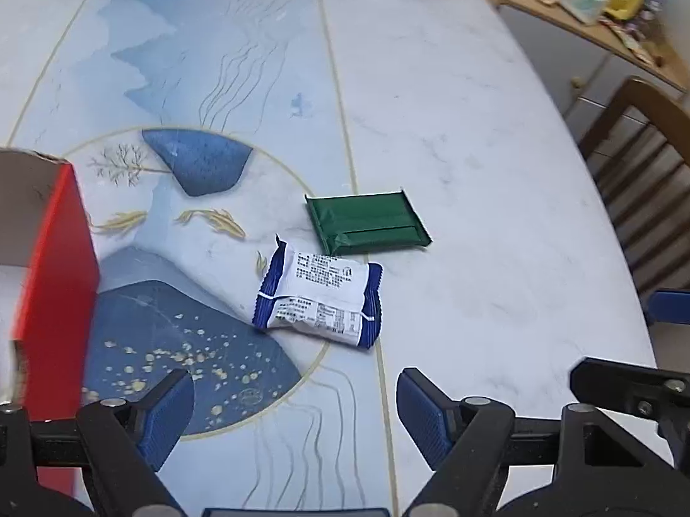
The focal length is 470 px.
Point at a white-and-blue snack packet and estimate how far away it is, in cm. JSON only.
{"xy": [318, 301], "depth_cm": 29.8}
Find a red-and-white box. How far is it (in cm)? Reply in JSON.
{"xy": [55, 274], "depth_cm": 19.7}
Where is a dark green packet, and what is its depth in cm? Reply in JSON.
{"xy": [368, 222], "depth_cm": 34.9}
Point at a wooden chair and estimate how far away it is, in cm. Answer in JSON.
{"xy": [673, 186], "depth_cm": 74.4}
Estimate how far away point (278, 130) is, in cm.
39.6
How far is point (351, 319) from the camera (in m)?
0.30
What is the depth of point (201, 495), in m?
0.24
